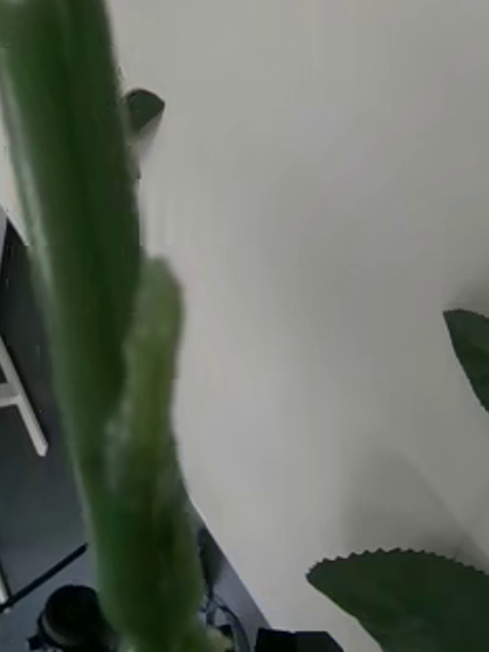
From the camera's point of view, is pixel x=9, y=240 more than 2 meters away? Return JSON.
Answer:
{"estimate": true}
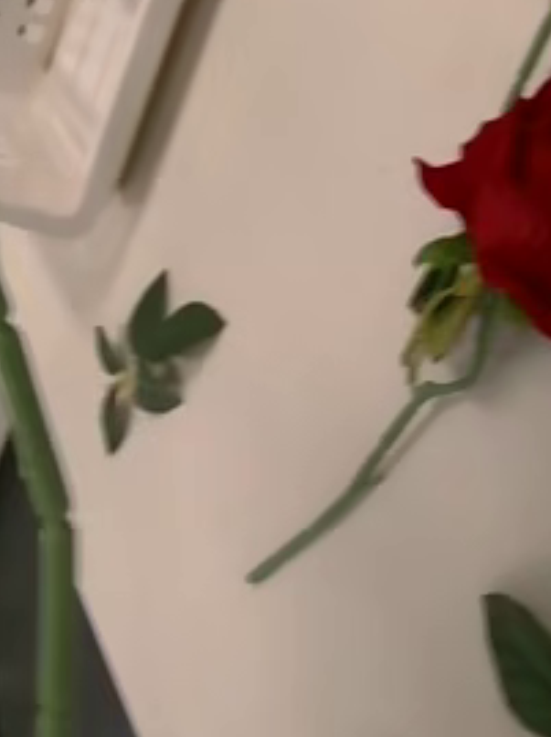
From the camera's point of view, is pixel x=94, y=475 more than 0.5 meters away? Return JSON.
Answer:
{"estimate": true}
